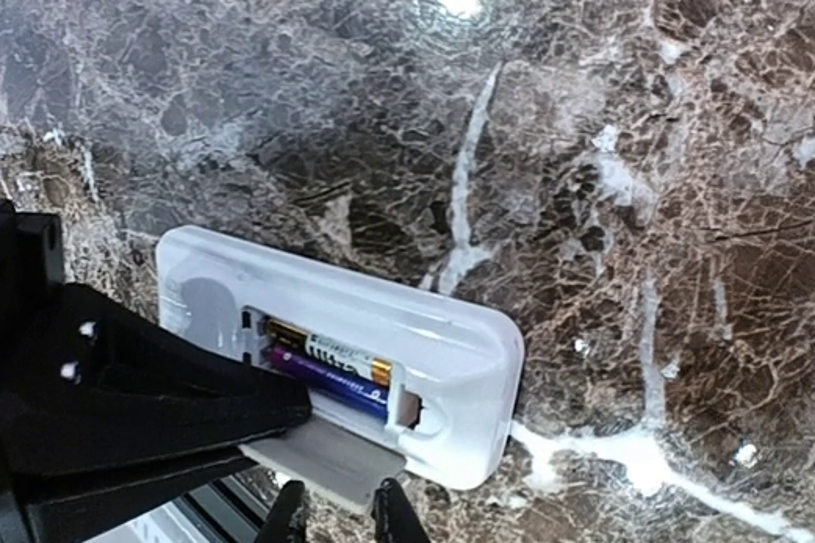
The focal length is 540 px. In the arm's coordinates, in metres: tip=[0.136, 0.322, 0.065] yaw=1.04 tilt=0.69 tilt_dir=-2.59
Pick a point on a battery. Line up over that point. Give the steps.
Battery: at (362, 393)
Where the gripper would land: (434, 423)
Error right in the image ~ -0.021 m
Error up in the image ~ 0.003 m
Image right, in the arm's axes = (cos(yaw), sin(yaw)) = (cos(1.04), sin(1.04)) = (0.506, 0.862)
Image up, in the arm's axes = (-sin(yaw), cos(yaw)) = (-0.862, 0.506)
Move = error right * image right + error up * image up = -0.021 * (0.506, 0.862) + 0.003 * (-0.862, 0.506) = (-0.013, -0.017) m
Target = tip + move = (0.136, 0.322) + (-0.013, -0.017) = (0.123, 0.305) m
Length of the move = sqrt((-0.013)**2 + (-0.017)**2) = 0.021 m
Already lined up (within 0.02 m)? 0.021 >= 0.02, so no
